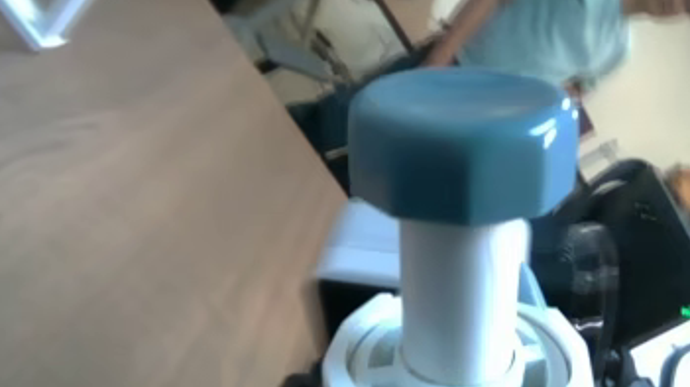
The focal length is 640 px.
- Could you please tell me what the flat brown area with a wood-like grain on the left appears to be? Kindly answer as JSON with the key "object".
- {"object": "tabletop"}
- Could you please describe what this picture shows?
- A blue knob-like cap on a white cylinder stands in the foreground beside a brown wood-look surface, with a blurry, cluttered room and part of a person in the background.
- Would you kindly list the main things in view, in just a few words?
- Blue-capped white cylinder, brown surface, part of a person, dark equipment, pale wall
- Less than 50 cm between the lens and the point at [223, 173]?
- no
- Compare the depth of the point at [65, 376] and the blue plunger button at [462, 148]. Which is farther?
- the point at [65, 376]
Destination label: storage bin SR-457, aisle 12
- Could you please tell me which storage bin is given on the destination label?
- Bin SR-457
